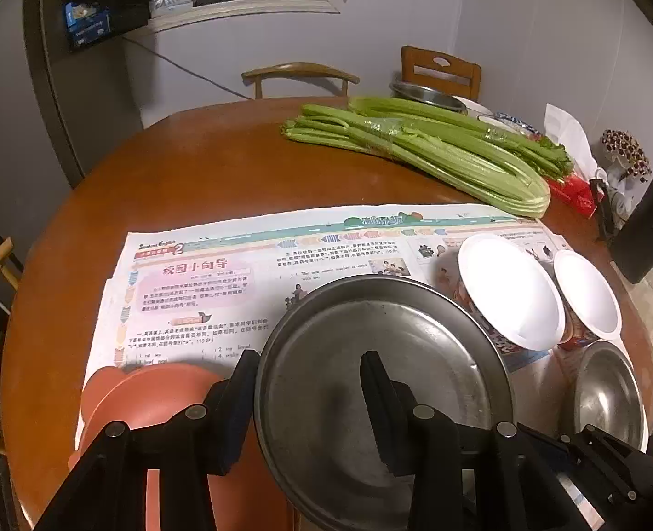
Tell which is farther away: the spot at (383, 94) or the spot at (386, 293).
The spot at (383, 94)
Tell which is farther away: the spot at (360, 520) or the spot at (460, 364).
The spot at (460, 364)
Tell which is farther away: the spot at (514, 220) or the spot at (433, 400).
The spot at (514, 220)
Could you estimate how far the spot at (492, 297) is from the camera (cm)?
21.7cm
